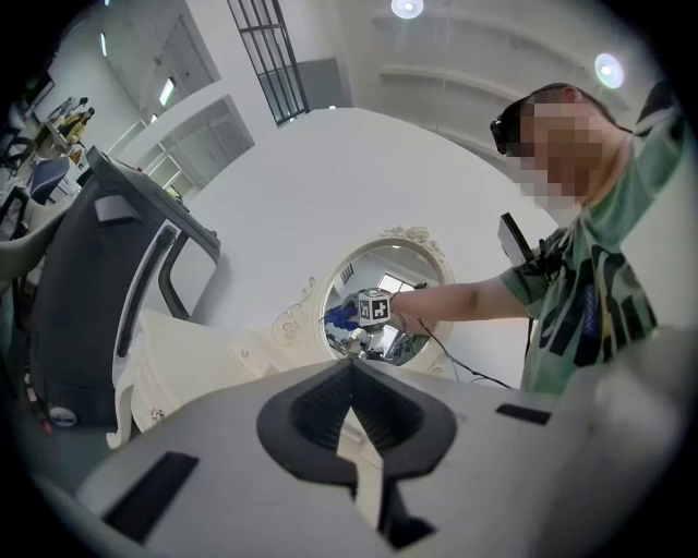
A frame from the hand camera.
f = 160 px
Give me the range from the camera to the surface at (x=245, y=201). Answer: 110.0 cm.
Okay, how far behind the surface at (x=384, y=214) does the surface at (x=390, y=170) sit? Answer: 16.0 cm.
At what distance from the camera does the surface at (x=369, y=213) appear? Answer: 83.5 cm.
